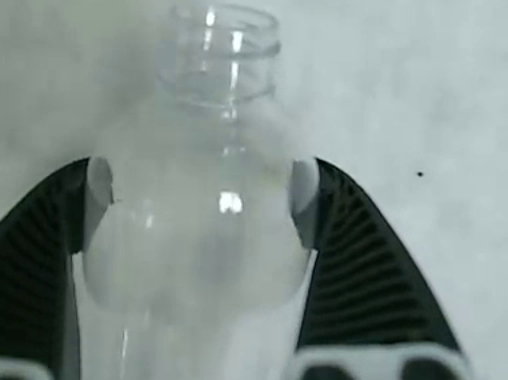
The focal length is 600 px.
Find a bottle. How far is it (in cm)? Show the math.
Position in the image: (204, 186)
Edge pixels: (86, 214), (313, 226)
Size in the image = √((313 − 86)² + (226 − 214)²) = 227 px
Real size ≈ 4.6 cm
Distance from the camera = focal length × real size / size in the image = 600 × 4.6 / 227 = 12.2 cm
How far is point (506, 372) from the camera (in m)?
0.154
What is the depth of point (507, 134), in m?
0.132
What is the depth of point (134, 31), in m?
0.124
